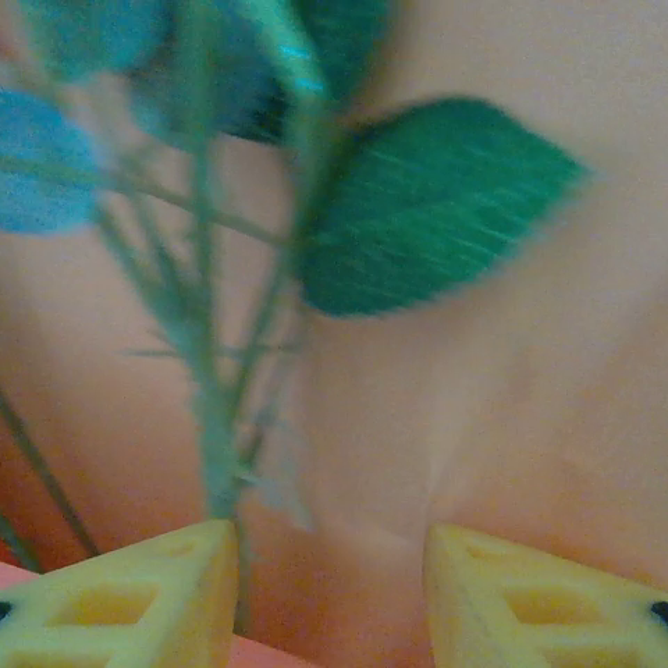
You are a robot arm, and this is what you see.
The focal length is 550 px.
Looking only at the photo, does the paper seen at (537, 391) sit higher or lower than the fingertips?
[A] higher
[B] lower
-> A
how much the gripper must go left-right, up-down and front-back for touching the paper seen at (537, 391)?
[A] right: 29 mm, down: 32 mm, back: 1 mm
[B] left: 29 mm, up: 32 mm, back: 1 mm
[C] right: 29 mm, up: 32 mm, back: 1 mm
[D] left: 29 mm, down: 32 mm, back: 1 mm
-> C
